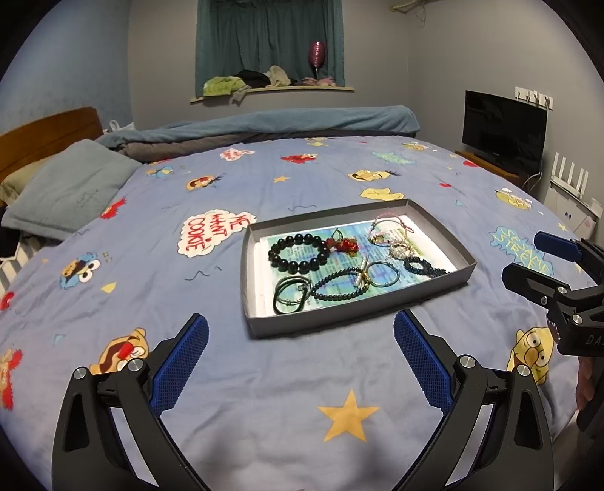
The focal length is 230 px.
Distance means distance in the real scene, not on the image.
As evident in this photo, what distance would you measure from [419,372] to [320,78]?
2.899 m

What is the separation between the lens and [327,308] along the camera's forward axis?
0.732 ft

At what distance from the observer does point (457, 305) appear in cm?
23.3

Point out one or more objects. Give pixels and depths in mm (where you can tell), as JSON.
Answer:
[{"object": "grey pillow", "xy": [71, 189]}, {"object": "folded blue blanket", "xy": [283, 121], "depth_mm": 1059}, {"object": "big black bead bracelet", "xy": [298, 253]}, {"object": "dark bead strand", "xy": [335, 289]}, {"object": "TV", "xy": [503, 128]}, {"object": "shallow grey tray", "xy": [350, 308], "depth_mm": 231}]

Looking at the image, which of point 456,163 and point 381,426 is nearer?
point 381,426

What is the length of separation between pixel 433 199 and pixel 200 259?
49.9 centimetres

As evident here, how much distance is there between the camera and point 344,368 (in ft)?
0.651

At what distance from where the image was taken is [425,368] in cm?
7.3

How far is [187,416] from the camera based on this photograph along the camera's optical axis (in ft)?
0.495

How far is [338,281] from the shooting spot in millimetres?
296

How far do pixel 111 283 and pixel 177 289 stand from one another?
144mm

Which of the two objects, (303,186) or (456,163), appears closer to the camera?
(303,186)

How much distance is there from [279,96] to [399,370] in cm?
236.0

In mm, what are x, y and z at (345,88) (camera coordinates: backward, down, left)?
(-1919, -1636, -445)

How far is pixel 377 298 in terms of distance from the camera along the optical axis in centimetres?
23.1

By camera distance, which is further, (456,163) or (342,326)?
(456,163)

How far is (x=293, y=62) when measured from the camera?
7.021ft

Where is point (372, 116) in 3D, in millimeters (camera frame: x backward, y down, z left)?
(-1089, -729, -389)
